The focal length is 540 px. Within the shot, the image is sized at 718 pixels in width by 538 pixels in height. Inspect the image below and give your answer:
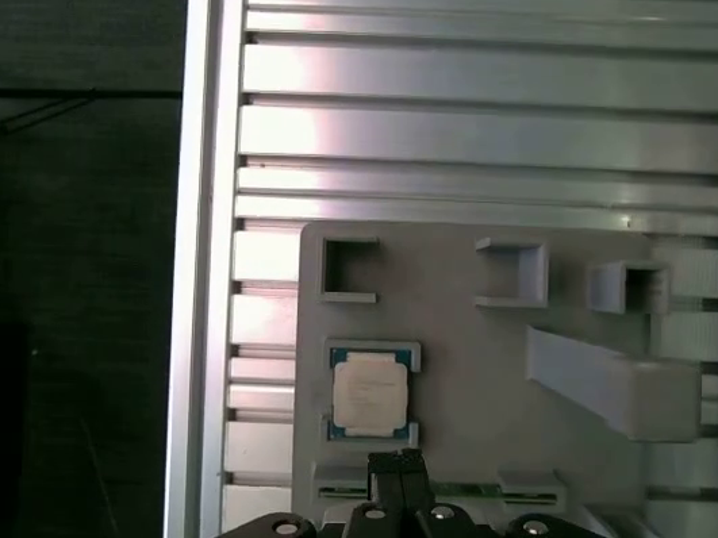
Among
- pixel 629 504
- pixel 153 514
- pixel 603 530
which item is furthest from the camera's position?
pixel 153 514

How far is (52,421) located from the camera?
3.869ft

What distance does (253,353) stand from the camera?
341mm

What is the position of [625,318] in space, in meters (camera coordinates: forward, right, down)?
(0.330, 0.165, 0.031)

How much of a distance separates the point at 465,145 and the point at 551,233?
0.08 m

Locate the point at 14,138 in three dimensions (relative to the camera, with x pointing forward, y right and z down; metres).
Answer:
(1.207, -0.778, -0.295)

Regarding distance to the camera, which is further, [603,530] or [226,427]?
[226,427]

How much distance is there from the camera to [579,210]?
13.27 inches

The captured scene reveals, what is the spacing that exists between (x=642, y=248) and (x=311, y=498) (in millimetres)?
256

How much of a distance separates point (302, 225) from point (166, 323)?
0.94 metres

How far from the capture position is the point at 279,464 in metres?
0.34

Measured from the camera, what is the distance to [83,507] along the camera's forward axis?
1.17 m

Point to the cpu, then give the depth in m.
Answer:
[372, 391], 0.314 m

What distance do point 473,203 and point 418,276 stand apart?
0.193ft

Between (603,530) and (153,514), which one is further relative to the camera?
(153,514)

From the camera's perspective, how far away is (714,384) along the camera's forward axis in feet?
1.09

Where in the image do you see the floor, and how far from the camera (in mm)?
[56, 272], 1193 mm

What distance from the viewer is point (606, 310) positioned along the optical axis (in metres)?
0.31

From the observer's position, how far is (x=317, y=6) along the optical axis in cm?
34.3
